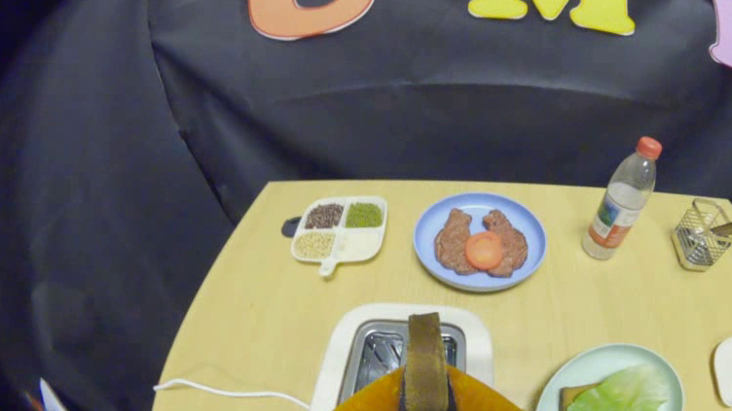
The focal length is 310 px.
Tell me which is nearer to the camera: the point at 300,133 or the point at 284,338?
the point at 284,338

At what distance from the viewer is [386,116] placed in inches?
25.73

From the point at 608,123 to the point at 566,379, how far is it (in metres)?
0.628

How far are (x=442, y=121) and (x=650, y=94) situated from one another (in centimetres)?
51.2

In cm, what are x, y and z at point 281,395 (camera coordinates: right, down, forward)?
(-11.8, 25.6, 30.3)

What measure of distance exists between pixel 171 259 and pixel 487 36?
35.95 inches

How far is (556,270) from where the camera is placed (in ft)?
1.296

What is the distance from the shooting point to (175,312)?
673mm

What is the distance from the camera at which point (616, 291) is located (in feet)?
1.095

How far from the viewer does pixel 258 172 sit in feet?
2.486

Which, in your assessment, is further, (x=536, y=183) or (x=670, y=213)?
(x=536, y=183)

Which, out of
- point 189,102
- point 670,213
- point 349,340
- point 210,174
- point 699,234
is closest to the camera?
point 349,340

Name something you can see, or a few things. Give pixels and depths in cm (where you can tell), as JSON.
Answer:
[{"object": "greens", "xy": [621, 406], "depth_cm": 17.9}, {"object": "table", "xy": [266, 304], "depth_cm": 42.7}, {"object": "toaster", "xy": [402, 343]}, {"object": "pale plate", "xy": [606, 355], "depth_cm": 24.5}, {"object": "bread", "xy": [570, 395], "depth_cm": 22.5}]

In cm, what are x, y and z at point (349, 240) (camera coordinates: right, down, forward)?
(-2.6, 6.2, 49.2)

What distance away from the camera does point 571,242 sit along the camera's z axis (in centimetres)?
43.3

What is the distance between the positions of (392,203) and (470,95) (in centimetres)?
30.8

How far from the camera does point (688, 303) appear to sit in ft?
0.851

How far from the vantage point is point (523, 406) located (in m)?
0.244
